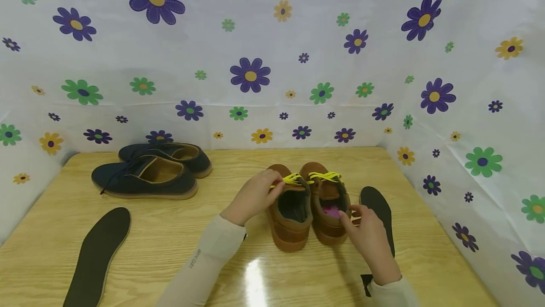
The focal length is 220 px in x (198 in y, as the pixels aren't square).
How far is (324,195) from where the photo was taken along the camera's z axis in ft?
1.73

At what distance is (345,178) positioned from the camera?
67.7 centimetres

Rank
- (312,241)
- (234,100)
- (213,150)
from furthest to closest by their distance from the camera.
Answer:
(213,150), (234,100), (312,241)

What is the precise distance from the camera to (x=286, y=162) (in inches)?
27.77

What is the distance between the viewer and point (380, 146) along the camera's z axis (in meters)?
0.80

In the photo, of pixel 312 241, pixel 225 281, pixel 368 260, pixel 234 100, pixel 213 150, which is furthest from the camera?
pixel 213 150

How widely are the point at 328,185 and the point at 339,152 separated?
24.3 centimetres

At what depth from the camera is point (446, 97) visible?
0.53m

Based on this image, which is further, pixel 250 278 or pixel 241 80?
pixel 241 80

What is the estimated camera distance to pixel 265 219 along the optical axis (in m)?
0.54

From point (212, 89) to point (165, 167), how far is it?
25.7 cm

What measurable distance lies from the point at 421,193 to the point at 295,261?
42.4 centimetres

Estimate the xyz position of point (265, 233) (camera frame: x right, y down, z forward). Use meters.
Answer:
(-0.039, 0.211, 0.518)

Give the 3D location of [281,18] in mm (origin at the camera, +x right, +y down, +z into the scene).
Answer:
(0, -319, 464)

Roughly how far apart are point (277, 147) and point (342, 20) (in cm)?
42.5

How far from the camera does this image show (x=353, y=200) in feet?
2.02

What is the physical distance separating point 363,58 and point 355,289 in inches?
23.38

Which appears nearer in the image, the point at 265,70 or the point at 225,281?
the point at 225,281

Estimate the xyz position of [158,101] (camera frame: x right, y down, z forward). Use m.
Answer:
(-0.315, -0.148, 0.555)

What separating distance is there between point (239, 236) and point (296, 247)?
17.4 cm

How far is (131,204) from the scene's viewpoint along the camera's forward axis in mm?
533

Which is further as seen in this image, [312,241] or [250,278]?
[312,241]

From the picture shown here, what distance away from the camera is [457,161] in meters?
0.52
